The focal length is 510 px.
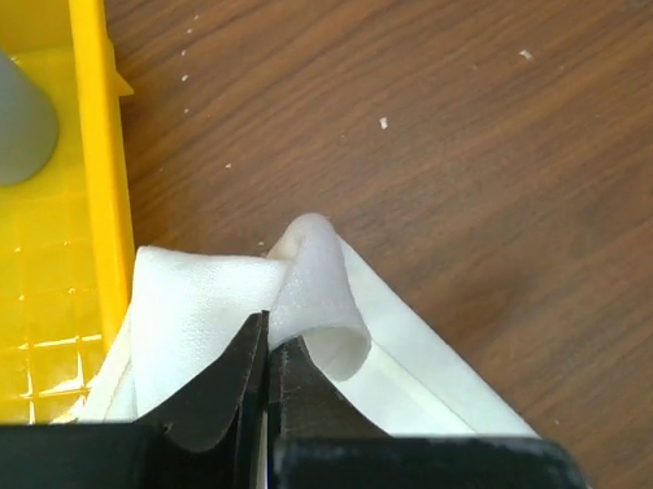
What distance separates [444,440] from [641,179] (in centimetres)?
29.1

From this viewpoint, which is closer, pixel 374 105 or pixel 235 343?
pixel 235 343

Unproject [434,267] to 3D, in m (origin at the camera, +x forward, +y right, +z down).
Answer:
(0.266, 0.056, 0.012)

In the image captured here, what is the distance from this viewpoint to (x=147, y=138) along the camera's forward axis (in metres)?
0.268

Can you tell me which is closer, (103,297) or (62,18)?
(103,297)

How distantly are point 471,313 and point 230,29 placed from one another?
0.200 metres

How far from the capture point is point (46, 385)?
254 mm

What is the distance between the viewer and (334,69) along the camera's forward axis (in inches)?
10.77

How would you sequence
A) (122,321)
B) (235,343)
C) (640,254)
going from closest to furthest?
(235,343), (122,321), (640,254)

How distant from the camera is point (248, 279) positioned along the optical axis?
17.0 centimetres

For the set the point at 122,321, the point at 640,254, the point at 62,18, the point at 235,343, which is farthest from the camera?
the point at 640,254

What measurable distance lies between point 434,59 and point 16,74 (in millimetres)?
207

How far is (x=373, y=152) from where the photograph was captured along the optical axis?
0.886 ft

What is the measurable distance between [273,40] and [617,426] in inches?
10.62

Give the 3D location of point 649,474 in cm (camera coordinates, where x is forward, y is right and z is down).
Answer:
(26.0, 16.3, 11.6)

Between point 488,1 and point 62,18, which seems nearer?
point 62,18

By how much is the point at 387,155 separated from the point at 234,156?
81 mm

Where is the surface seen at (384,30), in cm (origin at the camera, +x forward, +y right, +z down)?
(27.6, 3.2, -11.6)

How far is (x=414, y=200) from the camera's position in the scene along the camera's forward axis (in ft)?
0.881

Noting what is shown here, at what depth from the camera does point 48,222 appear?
261 millimetres

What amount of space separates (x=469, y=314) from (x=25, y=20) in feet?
0.878

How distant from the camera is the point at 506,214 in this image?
269 millimetres

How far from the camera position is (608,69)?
0.910ft
